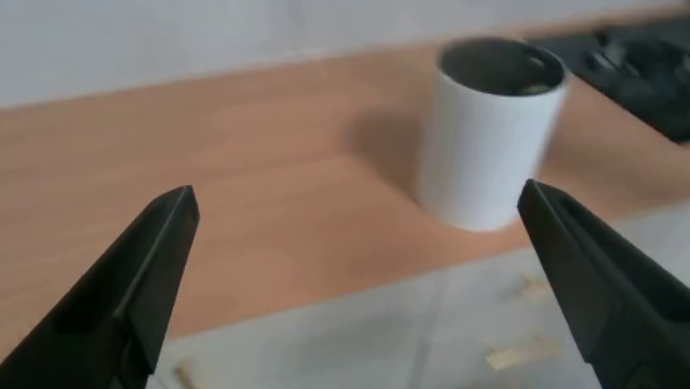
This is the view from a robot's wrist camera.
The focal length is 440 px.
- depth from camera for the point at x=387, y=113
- 31 inches.
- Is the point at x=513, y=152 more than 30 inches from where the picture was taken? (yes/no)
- No.
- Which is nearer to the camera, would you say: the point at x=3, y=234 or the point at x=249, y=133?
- The point at x=3, y=234.
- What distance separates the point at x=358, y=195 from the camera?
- 25 inches.
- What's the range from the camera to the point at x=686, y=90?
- 34 inches.
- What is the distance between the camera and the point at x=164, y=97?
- 33 inches.
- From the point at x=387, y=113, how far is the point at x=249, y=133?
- 10 inches.
